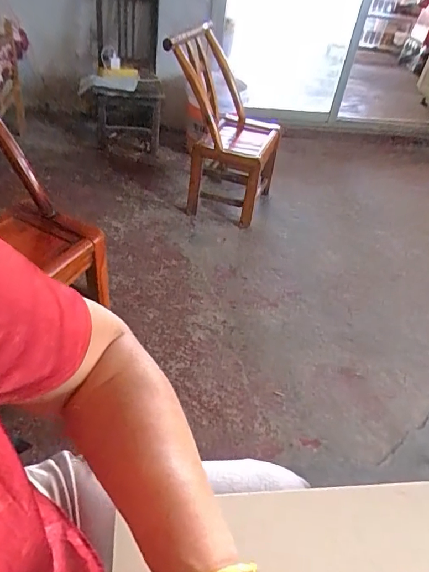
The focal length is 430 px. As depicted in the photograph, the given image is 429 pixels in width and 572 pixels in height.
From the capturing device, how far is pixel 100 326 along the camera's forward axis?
0.361 m

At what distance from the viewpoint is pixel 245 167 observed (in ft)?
5.537

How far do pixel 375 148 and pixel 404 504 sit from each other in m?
2.244

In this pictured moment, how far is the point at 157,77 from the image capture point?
1910mm

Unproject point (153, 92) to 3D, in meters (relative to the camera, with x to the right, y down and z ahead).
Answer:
(-0.260, -0.832, 1.860)

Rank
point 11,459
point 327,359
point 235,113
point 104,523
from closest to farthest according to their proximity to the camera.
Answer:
point 11,459, point 104,523, point 327,359, point 235,113

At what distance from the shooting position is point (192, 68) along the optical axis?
1524 mm

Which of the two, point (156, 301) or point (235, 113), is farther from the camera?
point (235, 113)

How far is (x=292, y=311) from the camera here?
1.578 meters

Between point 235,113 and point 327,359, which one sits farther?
point 235,113

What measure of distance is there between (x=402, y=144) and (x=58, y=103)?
1.837 meters

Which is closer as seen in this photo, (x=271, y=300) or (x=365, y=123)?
(x=271, y=300)

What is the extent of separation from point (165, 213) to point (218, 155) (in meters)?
0.326

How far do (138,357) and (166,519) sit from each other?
13.4 centimetres

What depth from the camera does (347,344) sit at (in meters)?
1.483

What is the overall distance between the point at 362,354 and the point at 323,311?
228 mm

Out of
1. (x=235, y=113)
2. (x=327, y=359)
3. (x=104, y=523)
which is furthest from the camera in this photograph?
(x=235, y=113)

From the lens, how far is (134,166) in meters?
2.023

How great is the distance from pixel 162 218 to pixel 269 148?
54.7 centimetres

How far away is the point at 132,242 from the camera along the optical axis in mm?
1681

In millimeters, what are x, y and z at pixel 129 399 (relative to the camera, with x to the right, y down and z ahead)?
(-62, 83, 317)

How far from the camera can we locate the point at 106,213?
1.814 m

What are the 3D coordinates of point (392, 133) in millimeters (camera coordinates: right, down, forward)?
(1006, -862, 2452)
